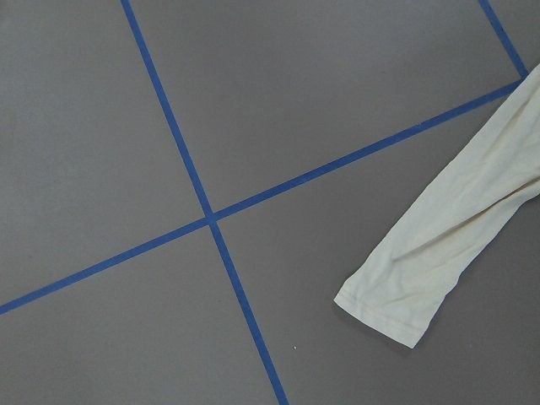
<question>Which is nearest the camera out of the spot at [75, 115] and the spot at [395, 377]? Answer in a sentence.</question>
<answer>Pretty sure it's the spot at [395, 377].</answer>
<question>How much distance separates the camera from the spot at [369, 15] (centimeters)? Answer in a sentence.</question>
<answer>The depth is 47.6 cm.</answer>
<question>What's the spatial distance between the spot at [369, 15] and the spot at [477, 86] (centimeters)? Tell me briefly.</question>
<answer>Roughly 15.2 cm.</answer>
<question>Using depth, how far is the spot at [395, 377] from the spot at [75, 115] (centimeters)? Tell me briefly.</question>
<answer>Approximately 49.4 cm.</answer>
<question>need distance the spot at [150, 177] to the spot at [461, 321]
[centimeters] Tell me briefly.</question>
<answer>Roughly 39.2 cm in a straight line.</answer>
